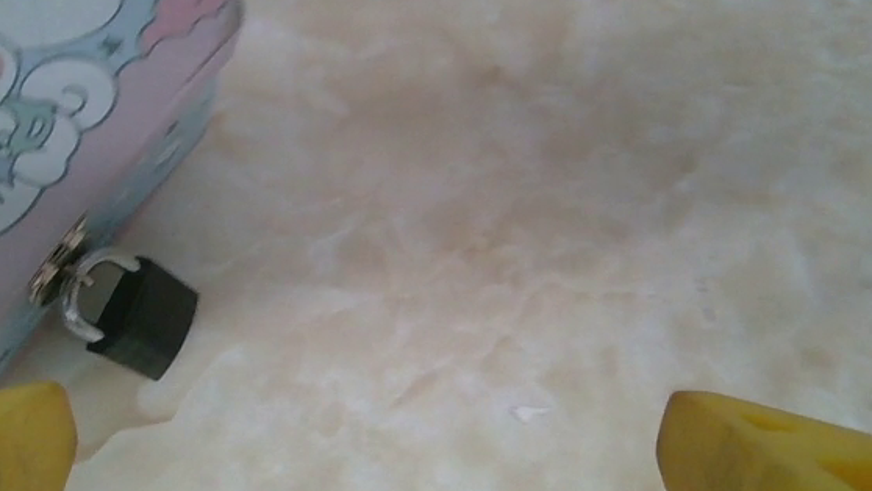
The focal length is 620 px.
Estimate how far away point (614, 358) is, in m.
0.266
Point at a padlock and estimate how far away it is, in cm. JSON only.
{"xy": [141, 329], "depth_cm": 18.4}
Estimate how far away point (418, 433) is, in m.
0.228
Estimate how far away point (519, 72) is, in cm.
30.1
